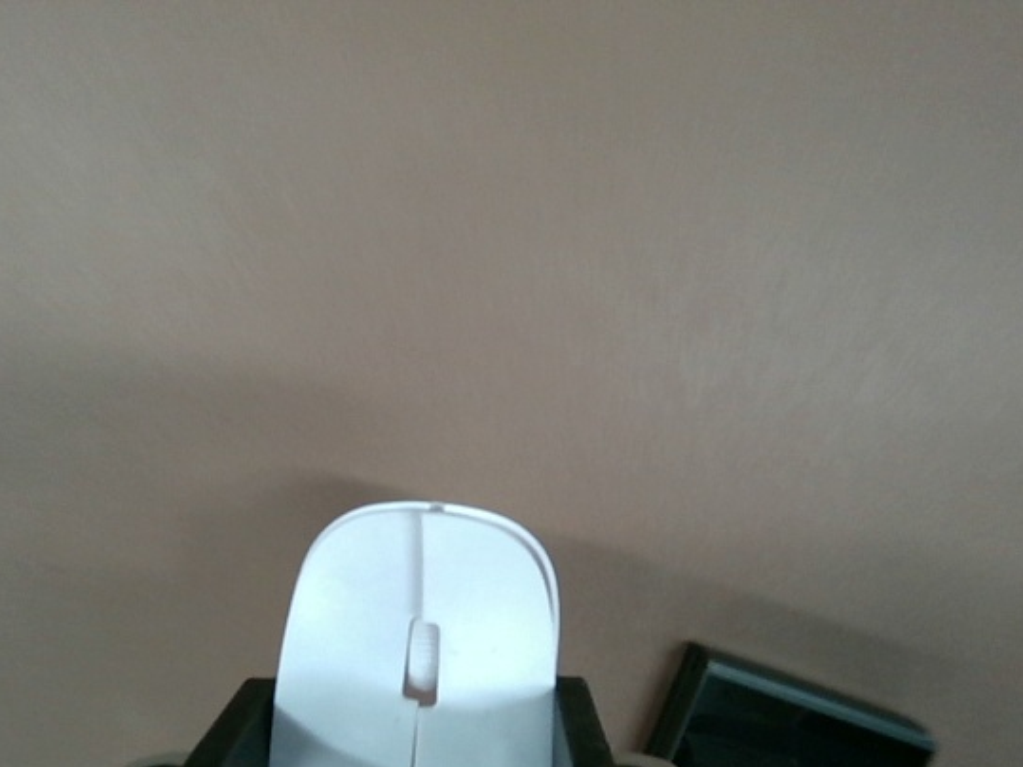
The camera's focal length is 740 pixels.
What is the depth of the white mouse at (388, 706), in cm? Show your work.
Actual size ≈ 5.7 cm
Edges: (272, 706), (557, 706)
Size in the image = 557 - 272 = 285 px
Depth = focal length × actual size / size in the image = 740 × 5.7 / 285 = 14.8 cm
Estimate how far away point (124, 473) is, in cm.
20.2
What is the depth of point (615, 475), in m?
0.203
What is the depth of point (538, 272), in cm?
19.8
